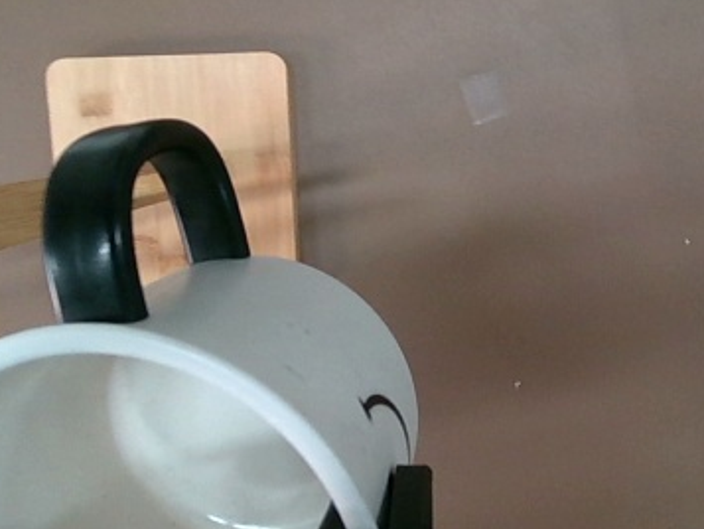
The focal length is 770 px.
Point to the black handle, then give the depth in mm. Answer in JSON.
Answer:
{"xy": [123, 214], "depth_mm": 127}

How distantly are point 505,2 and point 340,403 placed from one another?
391 mm

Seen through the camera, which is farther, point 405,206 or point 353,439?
point 405,206

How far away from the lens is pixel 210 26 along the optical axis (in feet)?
1.64

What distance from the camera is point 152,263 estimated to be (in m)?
0.53

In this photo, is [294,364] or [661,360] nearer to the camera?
[294,364]

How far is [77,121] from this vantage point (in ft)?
1.70

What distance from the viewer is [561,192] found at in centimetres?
48.2

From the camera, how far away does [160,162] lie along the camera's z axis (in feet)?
0.52

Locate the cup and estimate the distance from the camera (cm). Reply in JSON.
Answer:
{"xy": [135, 490], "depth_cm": 19.1}

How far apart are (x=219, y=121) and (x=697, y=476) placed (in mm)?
399

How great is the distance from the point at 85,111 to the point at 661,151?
1.232 ft

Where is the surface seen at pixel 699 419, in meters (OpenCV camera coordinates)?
(0.233, 0.104, 0.497)

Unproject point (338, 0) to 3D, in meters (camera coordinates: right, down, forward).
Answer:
(-0.008, -0.168, 0.482)

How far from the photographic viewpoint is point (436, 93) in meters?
0.48

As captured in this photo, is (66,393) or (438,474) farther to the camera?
(438,474)

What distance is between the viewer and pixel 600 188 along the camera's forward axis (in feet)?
1.57

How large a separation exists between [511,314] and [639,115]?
0.504 ft

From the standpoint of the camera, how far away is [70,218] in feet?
0.41
